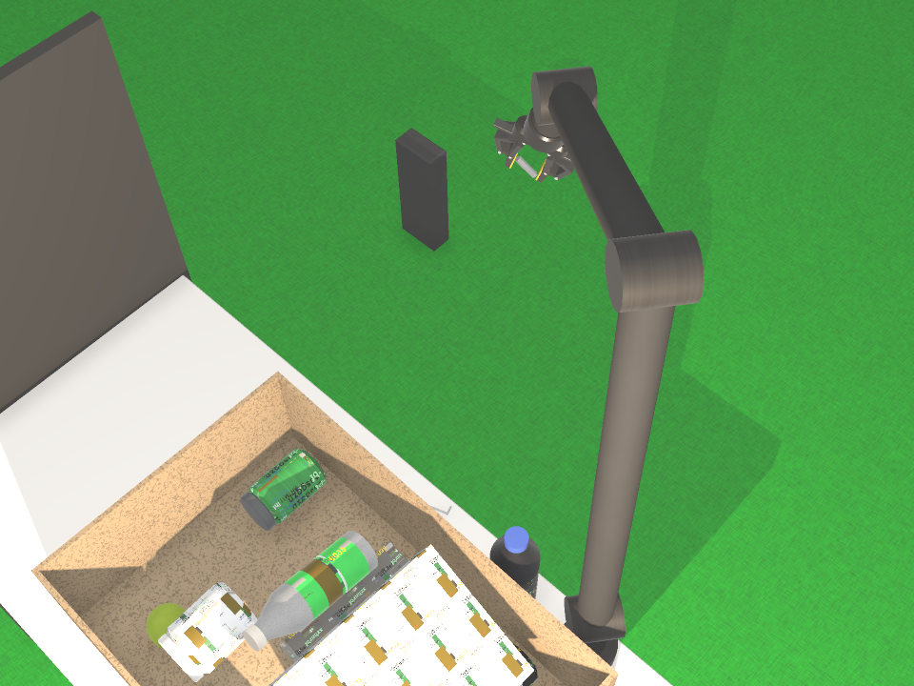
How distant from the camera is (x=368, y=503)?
1.608 metres

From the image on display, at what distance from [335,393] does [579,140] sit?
144.1cm

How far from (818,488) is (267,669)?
1.295 metres

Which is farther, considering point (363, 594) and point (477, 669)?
point (363, 594)

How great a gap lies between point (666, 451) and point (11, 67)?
4.924ft

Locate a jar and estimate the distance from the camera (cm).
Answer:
(208, 631), 140.9 cm

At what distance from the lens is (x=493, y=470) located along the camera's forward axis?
2348 millimetres

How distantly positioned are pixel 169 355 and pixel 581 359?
102.6 centimetres

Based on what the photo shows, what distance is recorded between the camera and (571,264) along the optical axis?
2644 mm

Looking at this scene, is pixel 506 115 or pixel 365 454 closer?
pixel 365 454

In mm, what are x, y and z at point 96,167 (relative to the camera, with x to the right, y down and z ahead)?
(-498, -243, 1569)

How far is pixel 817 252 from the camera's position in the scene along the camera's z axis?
2654mm

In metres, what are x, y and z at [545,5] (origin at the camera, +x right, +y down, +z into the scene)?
(0.245, -0.938, 3.151)

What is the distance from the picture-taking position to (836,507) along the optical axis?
2.292 metres

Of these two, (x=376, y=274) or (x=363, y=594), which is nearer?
(x=363, y=594)

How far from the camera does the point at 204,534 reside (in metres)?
1.596

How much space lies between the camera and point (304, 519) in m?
1.606

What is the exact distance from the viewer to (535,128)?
52.42 inches
